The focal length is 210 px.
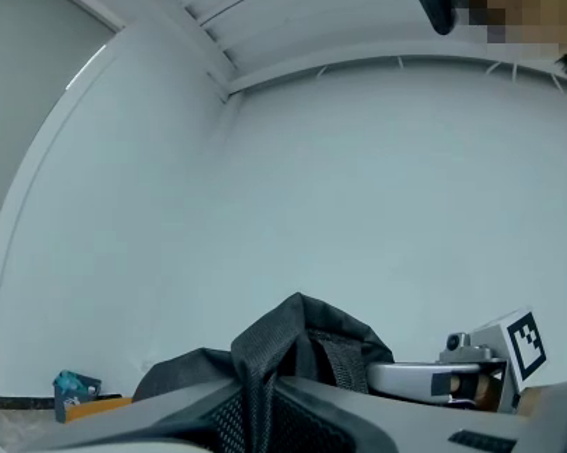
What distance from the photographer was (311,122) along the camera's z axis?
141.1 centimetres

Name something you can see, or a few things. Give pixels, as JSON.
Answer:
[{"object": "backpack", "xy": [258, 399]}]

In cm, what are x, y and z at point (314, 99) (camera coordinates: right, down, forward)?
(23.8, -93.1, 151.1)

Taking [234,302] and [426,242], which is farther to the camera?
[234,302]

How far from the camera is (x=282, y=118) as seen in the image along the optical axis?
1.53m

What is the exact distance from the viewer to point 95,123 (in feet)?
2.97

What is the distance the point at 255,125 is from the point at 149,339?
1732 millimetres

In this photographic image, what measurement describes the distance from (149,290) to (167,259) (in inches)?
9.82

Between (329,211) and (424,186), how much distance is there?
0.49 m

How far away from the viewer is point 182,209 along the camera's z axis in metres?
1.45

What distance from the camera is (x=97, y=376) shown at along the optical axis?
2.567 ft

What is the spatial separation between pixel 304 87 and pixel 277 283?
1.54 metres

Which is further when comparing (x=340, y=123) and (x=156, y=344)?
(x=340, y=123)

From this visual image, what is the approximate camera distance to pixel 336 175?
3.799ft

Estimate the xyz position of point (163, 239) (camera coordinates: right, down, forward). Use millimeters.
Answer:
(-820, 66, 1308)

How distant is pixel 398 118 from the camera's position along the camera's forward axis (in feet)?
3.98

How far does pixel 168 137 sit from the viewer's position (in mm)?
1334

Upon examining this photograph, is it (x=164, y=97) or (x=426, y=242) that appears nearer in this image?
(x=426, y=242)
